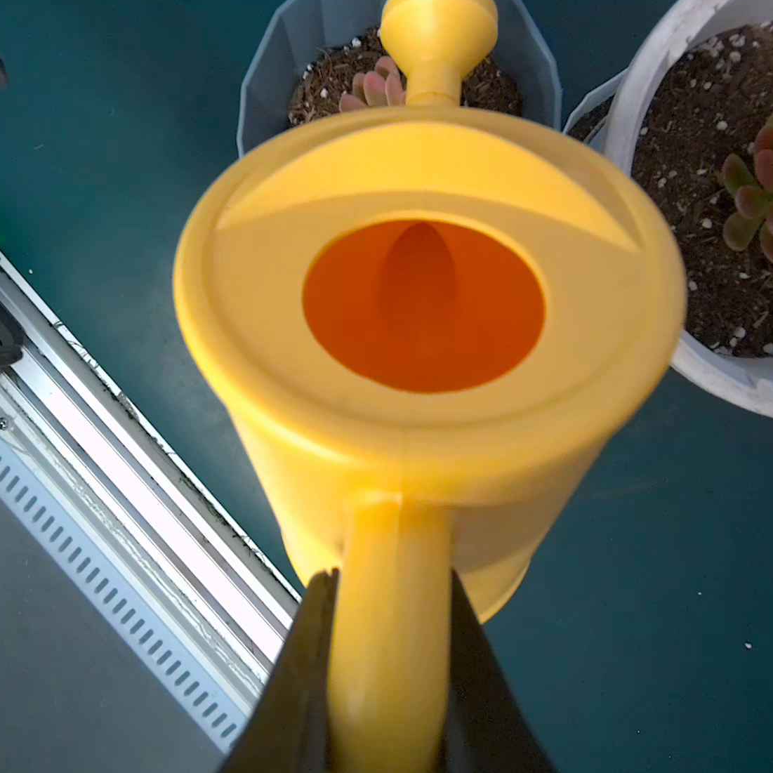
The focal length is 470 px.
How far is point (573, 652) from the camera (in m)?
0.349
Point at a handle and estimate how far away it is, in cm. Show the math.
Position in the image: (390, 623)
Edge pixels: (332, 638), (448, 642)
Span in the image = √((448 − 332)² + (642 − 638)²) = 116 px
Real span ≈ 1.4 cm
Distance = focal length × real span / span in the image = 470 × 1.4 / 116 = 5.7 cm
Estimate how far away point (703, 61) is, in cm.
21.1
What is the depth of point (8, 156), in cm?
37.1
